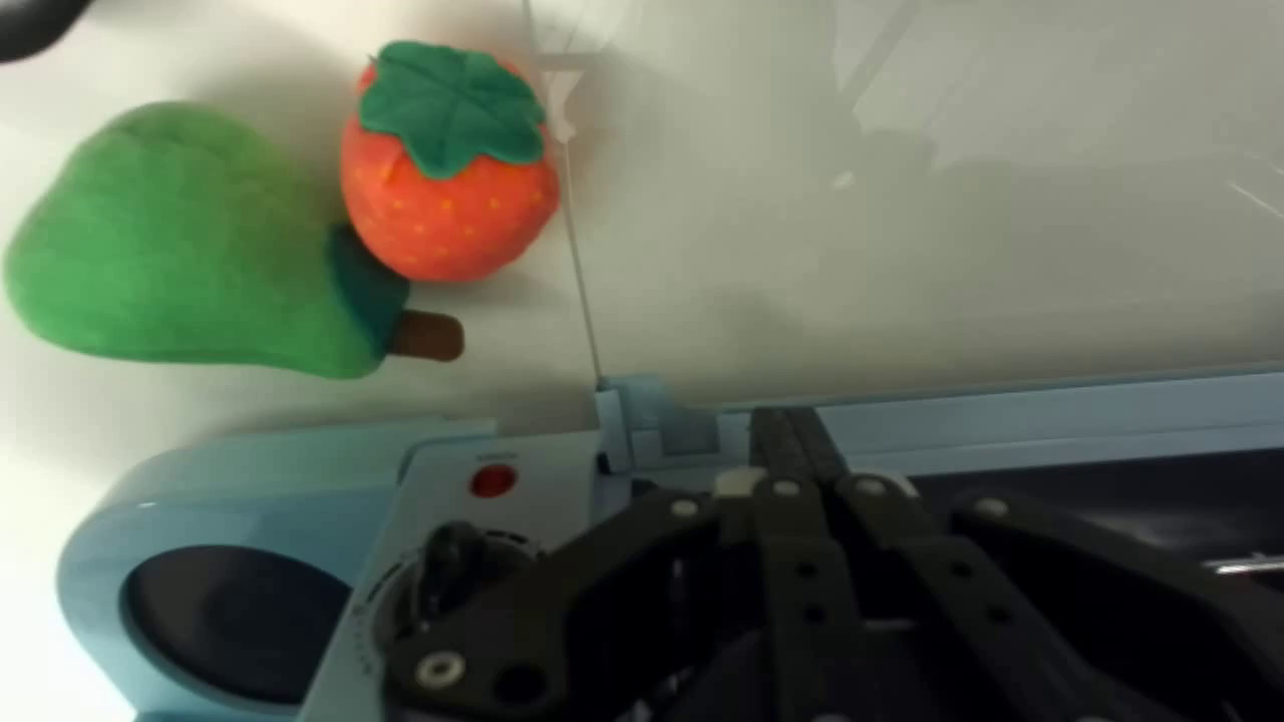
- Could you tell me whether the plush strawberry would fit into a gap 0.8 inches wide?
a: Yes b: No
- b: No
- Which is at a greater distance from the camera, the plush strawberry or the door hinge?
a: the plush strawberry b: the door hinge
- b: the door hinge
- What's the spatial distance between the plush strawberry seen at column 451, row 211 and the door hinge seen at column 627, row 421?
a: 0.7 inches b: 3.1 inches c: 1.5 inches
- b: 3.1 inches
